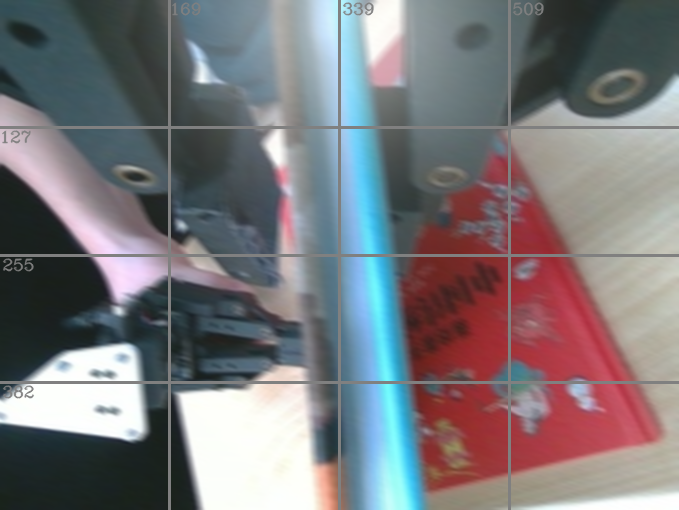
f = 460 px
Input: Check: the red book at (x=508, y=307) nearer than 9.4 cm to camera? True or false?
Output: False
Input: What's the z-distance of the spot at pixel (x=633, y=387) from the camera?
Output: 18.1 cm
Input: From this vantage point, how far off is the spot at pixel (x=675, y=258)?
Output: 17.6 cm
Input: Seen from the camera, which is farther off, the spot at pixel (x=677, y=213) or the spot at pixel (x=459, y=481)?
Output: The spot at pixel (x=459, y=481)
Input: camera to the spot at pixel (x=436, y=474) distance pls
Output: 24.8 cm
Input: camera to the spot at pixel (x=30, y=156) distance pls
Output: 37.0 cm
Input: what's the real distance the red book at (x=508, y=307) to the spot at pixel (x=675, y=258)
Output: 7.3 cm
